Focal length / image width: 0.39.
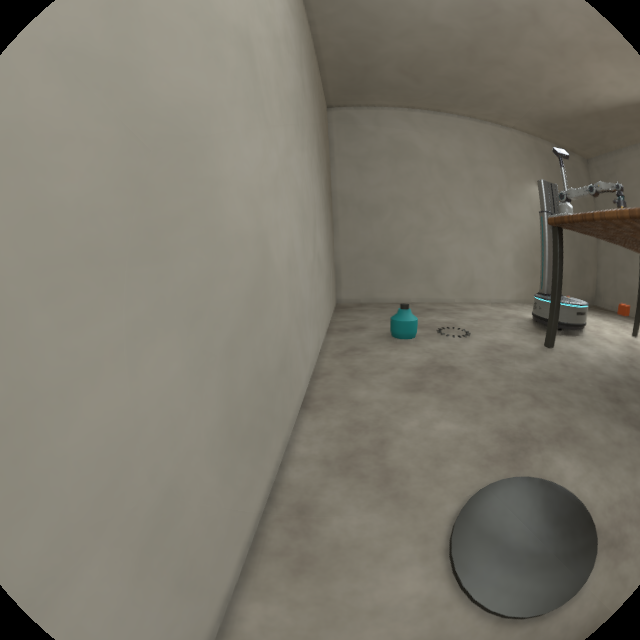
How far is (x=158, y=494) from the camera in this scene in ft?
0.538

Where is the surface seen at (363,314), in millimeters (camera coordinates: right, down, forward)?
(396, -50, 2255)

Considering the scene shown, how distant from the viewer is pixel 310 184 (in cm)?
110.5

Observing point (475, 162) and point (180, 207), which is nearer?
point (180, 207)

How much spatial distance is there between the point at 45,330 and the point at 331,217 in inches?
103.03

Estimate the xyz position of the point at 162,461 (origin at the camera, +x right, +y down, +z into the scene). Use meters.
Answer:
(-0.154, 0.138, 0.183)

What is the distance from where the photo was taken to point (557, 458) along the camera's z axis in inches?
15.25

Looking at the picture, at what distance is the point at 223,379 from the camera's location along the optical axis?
1.077 feet

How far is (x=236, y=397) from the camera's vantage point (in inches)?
14.37

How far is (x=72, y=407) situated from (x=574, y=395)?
1342mm

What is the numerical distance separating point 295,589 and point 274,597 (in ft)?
0.128

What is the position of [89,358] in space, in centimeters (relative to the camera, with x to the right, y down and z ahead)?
(-16.3, 2.7, 12.2)

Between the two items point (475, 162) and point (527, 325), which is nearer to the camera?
point (527, 325)

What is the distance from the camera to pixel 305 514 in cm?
41.1

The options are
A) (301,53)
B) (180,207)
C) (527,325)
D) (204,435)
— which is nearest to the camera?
(180,207)

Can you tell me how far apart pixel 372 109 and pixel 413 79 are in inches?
29.10

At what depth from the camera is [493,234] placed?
8.029 ft

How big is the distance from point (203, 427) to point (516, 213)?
3694 mm

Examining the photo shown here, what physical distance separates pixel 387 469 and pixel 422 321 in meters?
1.579

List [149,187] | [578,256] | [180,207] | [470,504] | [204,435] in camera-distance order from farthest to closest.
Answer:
[578,256]
[470,504]
[204,435]
[180,207]
[149,187]

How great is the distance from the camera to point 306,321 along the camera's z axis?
98.8cm

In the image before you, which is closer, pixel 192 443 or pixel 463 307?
pixel 192 443

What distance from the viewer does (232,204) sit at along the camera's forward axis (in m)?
0.347
